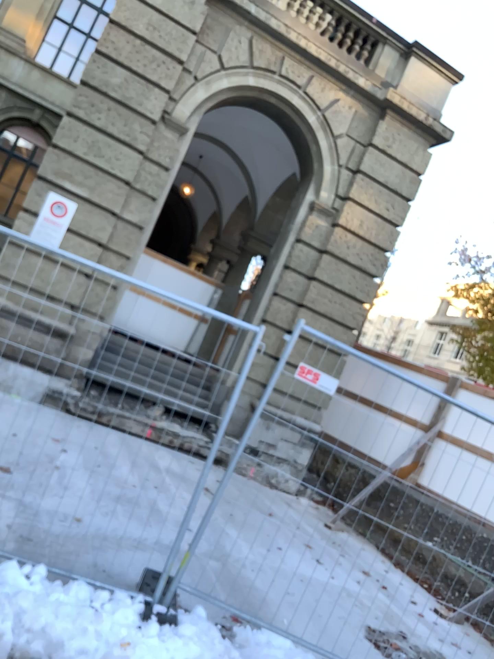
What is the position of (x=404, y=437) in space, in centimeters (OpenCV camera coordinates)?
(100, 73, 353)

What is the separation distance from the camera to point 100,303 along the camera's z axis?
132 inches

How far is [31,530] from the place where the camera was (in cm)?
401

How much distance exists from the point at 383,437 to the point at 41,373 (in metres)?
2.17

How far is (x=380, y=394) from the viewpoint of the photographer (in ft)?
11.7

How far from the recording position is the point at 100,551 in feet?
13.6

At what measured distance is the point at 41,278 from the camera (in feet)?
10.8

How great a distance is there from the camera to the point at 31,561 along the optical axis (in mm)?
3789

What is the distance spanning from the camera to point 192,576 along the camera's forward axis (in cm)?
420

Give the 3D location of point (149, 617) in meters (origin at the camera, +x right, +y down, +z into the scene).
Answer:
(-0.57, 1.75, 3.28)

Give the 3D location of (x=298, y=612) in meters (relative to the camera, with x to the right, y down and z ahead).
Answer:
(0.39, 2.18, 4.17)

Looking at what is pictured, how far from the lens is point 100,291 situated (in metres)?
3.34

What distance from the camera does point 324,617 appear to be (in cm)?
399

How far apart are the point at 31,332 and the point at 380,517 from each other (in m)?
2.45
